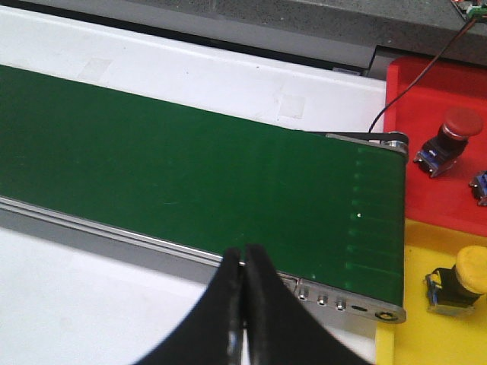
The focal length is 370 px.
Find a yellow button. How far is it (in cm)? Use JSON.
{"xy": [472, 256], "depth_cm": 28.3}
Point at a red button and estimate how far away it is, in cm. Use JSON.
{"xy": [464, 122], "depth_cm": 36.6}
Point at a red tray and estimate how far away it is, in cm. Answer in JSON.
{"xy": [442, 201], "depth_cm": 40.0}
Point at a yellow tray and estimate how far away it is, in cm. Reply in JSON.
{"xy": [430, 338], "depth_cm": 32.0}
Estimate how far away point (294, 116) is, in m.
0.474
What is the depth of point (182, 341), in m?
0.068
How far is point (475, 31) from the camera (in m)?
0.427
